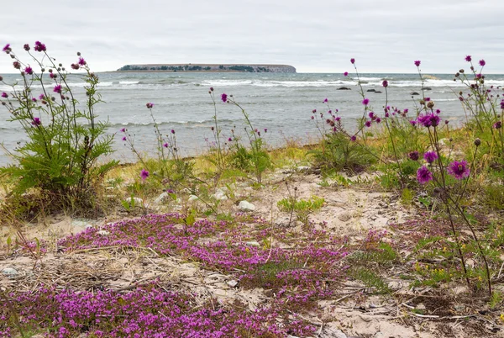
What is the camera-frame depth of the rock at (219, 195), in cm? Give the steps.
Edges: (212, 196), (227, 196)
Real span across the line of sight ≈ 19.3 cm
Apparent span = 227 - 212 = 15 px
Focal length ≈ 410 px
Distance from the camera = focal length * real span / apparent span = 410 * 19.3 / 15 = 527.5 cm
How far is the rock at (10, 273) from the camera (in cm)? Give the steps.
Edges: (1, 272), (18, 272)
Real span across the line of sight ≈ 13.4 cm
Apparent span = 18 - 1 = 17 px
Distance from the camera = focal length * real span / apparent span = 410 * 13.4 / 17 = 323.2 cm
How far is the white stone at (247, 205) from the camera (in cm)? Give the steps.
Edges: (237, 206), (255, 207)
Real span across the line of sight ≈ 21.7 cm
Apparent span = sqrt((255 - 237)^2 + (207 - 206)^2) = 18 px
Distance from the camera = focal length * real span / apparent span = 410 * 21.7 / 18 = 494.3 cm
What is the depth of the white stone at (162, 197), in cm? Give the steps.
Edges: (155, 203), (167, 192)
Real span across the line of sight ≈ 21.8 cm
Apparent span = sqrt((167 - 155)^2 + (203 - 192)^2) = 16 px
Distance from the camera = focal length * real span / apparent span = 410 * 21.8 / 16 = 558.6 cm
